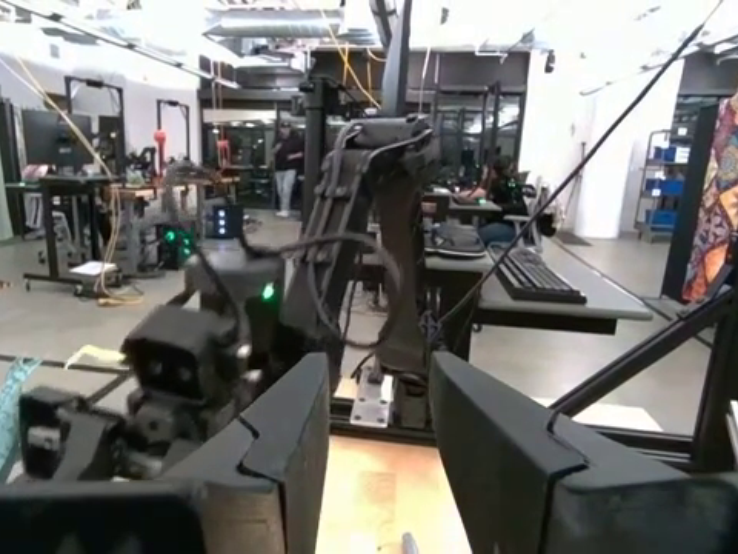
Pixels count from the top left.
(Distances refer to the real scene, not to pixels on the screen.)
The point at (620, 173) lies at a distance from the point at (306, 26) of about 3.6 m.
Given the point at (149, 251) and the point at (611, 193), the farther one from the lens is the point at (611, 193).
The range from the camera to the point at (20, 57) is 4.9 m.
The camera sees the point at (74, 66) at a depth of 5.0 m.
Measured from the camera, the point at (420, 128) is 0.5 m away.
